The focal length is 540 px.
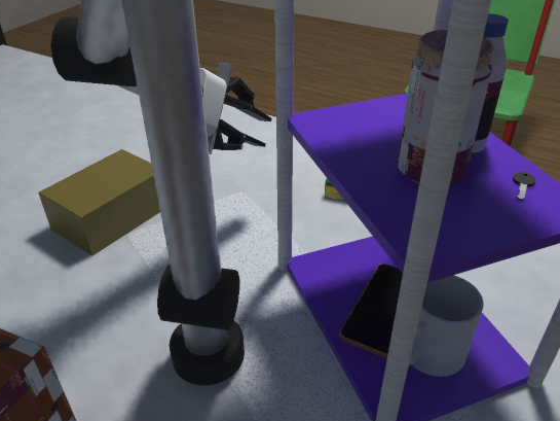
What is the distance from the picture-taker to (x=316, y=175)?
0.987m

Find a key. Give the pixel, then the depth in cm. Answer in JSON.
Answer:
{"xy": [523, 183], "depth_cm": 52.5}

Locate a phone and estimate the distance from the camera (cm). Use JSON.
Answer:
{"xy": [374, 312], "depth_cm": 69.3}

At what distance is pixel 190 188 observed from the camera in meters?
0.485

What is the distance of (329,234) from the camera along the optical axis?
0.854 m

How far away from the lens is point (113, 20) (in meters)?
0.480

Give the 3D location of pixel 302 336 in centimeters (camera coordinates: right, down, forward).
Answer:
(2.9, 16.1, 69.1)

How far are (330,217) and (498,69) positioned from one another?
414mm

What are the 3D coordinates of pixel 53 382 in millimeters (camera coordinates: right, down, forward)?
(-185, 140, 446)

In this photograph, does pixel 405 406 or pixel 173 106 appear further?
pixel 405 406

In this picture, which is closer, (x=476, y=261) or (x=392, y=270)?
(x=476, y=261)

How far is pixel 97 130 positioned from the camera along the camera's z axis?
3.686 feet

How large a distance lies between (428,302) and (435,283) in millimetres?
31

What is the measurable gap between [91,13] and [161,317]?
1.008 ft

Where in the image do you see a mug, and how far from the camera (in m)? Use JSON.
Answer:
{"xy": [442, 337], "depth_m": 0.584}

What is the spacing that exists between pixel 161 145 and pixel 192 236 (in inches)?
3.93

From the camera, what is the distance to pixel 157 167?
477mm

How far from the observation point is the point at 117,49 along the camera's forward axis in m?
0.538

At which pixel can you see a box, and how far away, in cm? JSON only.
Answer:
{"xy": [102, 201], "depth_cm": 80.2}

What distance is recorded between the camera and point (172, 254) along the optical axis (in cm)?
54.0
